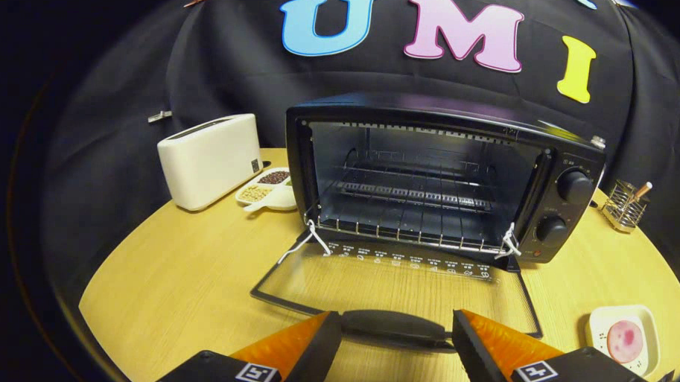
Operator: Would the point at x=439, y=82 be farther from the viewpoint than the point at x=494, y=125?
Robot: yes
Operator: Given the point at x=317, y=202 and the point at x=459, y=319, return the one farther from the camera.
Robot: point at x=317, y=202
Operator: From the camera, how far is the point at x=369, y=359? [centimeters] Roughly is fine. Digits only.
Robot: 17
Operator: In this picture, how far from the camera is the point at x=224, y=194? [centimeters] Roughly is fine. Digits only.
Robot: 48
Operator: Estimate the distance from the camera to the point at x=289, y=62. [centimeters] Roughly is fine. Digits only.
Robot: 67
Operator: Distance of the point at x=459, y=319 relative to the point at x=494, y=125? [centimeters] Roughly is fine. Digits only.
Robot: 19
Operator: Tell me how far it is between the point at x=317, y=202 and the point at x=224, y=194. [centimeters] Roughly is fine. Digits only.
Robot: 28
